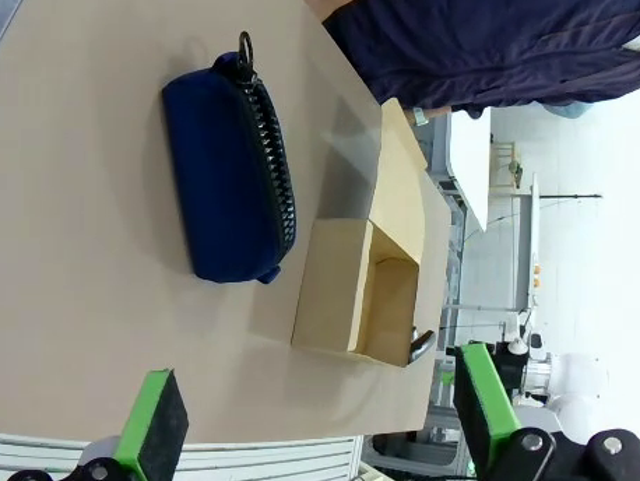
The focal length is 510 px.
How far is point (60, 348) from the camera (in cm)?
36.8
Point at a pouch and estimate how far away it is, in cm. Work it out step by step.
Location: (228, 175)
Edge pixels: (211, 67), (251, 280)
Span in pixels = √((251 - 211)² + (280 - 67)²) = 217 px
True span ≈ 20.5 cm
Depth = focal length · true span / span in pixels = 510 · 20.5 / 217 = 48.2 cm
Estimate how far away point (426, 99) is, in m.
0.932
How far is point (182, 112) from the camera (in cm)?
45.3
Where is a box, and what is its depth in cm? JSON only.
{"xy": [358, 288], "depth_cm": 65.0}
